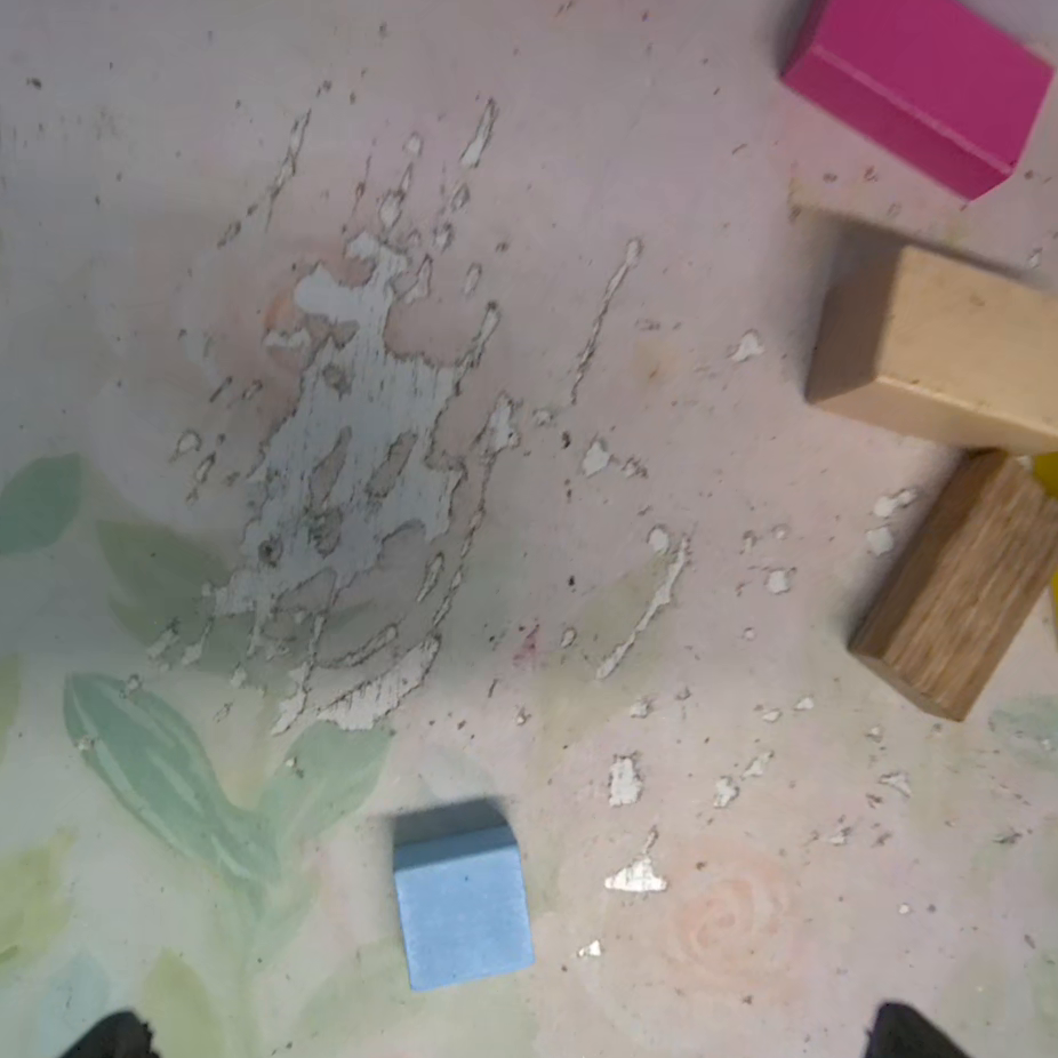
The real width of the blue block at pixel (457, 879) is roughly 29 millimeters.
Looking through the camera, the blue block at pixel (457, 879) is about 179 millimeters away.
